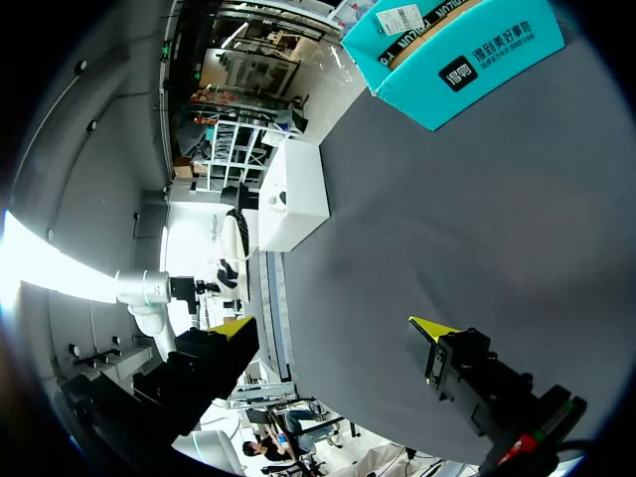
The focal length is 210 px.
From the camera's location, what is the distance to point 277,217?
0.950 m

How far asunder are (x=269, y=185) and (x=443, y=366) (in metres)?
0.921

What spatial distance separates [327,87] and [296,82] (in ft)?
6.448

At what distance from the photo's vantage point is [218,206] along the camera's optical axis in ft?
14.768

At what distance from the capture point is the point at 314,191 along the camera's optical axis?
2.110 feet

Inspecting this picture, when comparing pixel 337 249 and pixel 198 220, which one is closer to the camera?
pixel 337 249

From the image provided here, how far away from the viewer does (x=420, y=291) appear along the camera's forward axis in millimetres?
355

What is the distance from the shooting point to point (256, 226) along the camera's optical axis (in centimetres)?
161.9

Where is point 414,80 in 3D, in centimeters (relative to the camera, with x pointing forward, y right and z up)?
(21.7, 11.9, 23.8)

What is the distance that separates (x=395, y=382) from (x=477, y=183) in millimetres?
432

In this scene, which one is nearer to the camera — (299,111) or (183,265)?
(299,111)

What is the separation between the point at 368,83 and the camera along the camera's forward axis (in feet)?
0.839

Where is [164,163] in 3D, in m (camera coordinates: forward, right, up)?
(3.379, -3.905, 1.882)

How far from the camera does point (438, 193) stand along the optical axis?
1.075 ft

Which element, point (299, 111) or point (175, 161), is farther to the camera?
point (175, 161)

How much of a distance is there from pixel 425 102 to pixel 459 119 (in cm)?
7.6

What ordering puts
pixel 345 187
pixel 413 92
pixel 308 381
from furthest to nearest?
1. pixel 308 381
2. pixel 345 187
3. pixel 413 92

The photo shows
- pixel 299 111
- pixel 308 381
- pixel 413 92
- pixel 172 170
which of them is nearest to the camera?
pixel 413 92

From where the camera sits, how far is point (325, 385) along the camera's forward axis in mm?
646

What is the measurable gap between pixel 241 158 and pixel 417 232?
4.656 meters

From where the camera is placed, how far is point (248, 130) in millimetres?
3556

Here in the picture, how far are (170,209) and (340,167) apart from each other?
207.31 inches

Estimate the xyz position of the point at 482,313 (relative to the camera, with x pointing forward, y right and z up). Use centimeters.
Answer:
(24.7, 22.8, -10.5)
